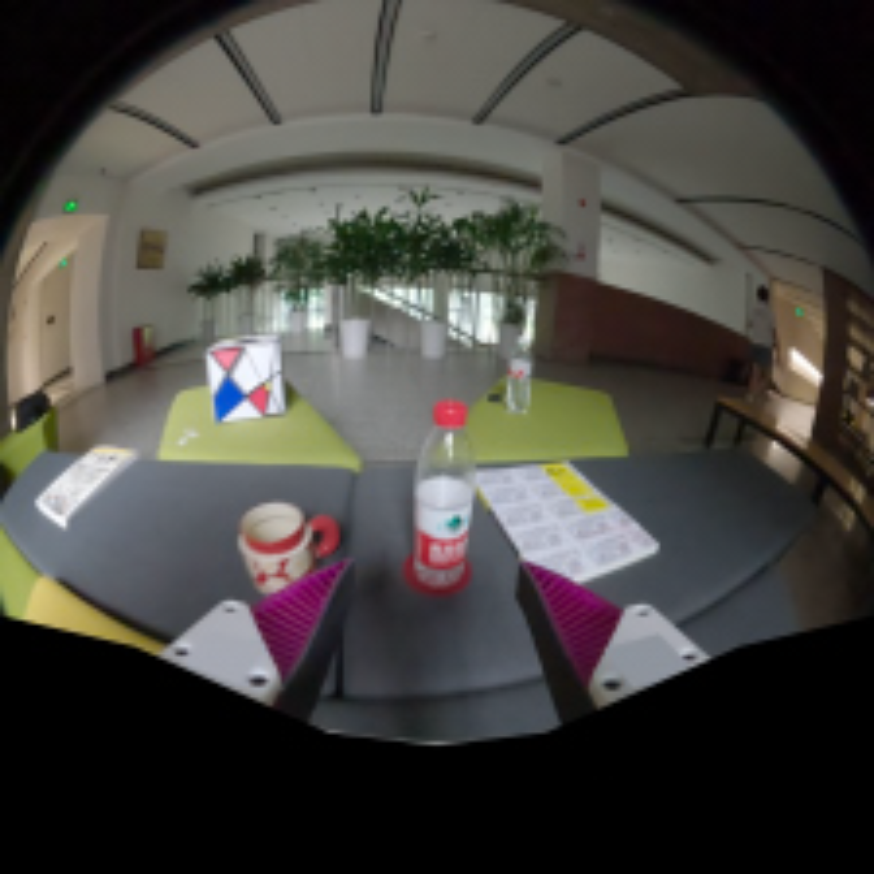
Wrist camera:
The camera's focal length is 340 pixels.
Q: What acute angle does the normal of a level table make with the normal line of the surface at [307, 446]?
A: about 1°
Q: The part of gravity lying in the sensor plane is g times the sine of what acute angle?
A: about 66°
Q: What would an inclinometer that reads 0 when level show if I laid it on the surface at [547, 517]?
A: about 1°
